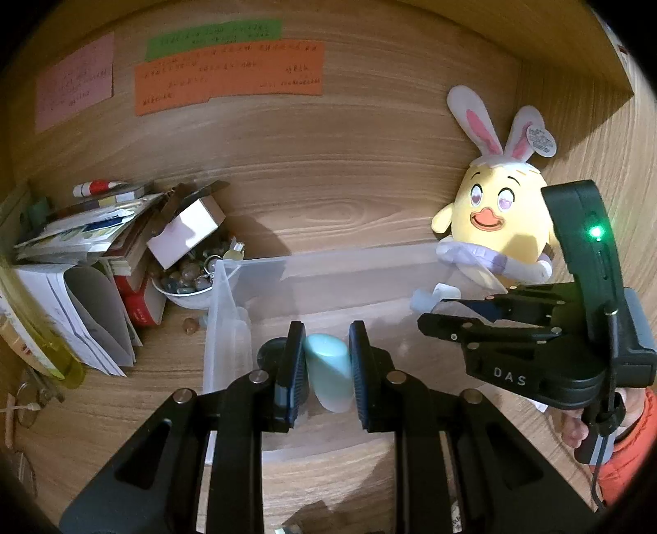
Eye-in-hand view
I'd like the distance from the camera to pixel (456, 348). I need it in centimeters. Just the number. 23.4
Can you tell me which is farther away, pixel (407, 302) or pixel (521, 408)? pixel (407, 302)
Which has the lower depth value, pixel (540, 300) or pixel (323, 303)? pixel (540, 300)
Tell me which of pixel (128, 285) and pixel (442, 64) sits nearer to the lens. pixel (128, 285)
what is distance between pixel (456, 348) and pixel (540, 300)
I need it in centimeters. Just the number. 11.8
